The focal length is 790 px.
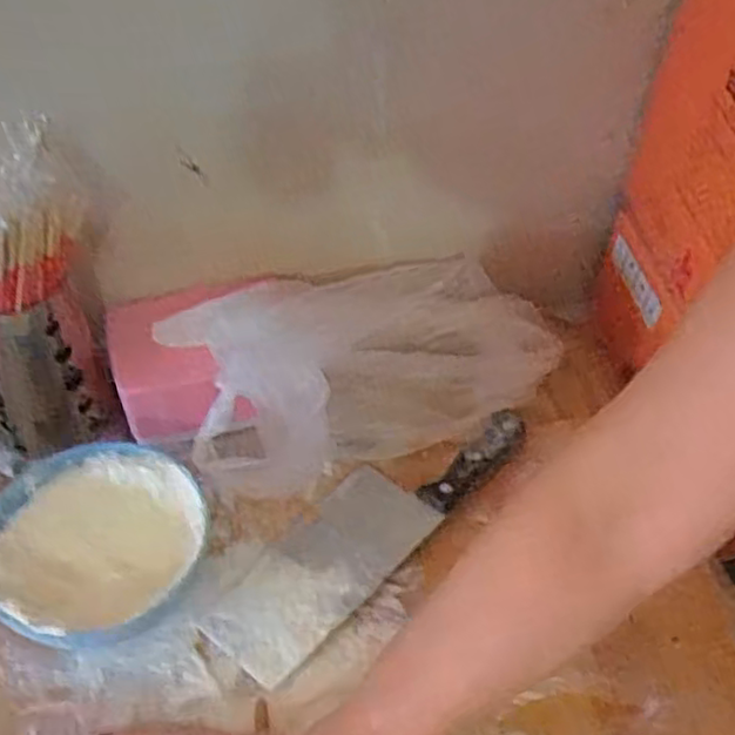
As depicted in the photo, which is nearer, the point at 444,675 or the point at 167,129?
the point at 444,675

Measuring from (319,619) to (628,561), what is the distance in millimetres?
261

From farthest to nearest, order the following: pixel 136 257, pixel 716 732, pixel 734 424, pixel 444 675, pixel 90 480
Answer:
pixel 136 257, pixel 90 480, pixel 716 732, pixel 444 675, pixel 734 424

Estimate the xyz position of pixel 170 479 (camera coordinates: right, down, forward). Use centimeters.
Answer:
(-13.6, 7.9, 54.5)

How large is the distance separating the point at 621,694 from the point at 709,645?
77 millimetres

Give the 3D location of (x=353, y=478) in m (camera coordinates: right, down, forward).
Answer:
(-0.010, 0.087, 0.609)

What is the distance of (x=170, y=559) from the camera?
53.4cm

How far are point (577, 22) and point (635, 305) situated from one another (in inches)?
9.41

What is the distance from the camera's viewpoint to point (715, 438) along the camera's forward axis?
0.298 m

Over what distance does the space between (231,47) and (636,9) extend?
32.3 centimetres

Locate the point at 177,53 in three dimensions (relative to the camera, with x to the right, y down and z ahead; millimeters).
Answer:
(-116, -191, 506)

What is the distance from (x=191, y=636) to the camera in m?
0.527

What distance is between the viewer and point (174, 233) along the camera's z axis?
2.308 ft

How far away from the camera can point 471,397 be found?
0.645 m

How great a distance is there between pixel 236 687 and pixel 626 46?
0.567m

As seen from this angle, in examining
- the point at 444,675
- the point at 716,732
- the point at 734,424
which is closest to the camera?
the point at 734,424

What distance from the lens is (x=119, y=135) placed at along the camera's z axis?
0.584m

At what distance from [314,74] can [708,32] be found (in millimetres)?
293

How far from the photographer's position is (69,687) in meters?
0.501

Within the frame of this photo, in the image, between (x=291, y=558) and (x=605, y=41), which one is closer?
(x=291, y=558)

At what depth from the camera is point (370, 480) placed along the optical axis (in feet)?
2.002

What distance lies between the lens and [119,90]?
53.9 centimetres

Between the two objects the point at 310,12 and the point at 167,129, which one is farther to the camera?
the point at 167,129
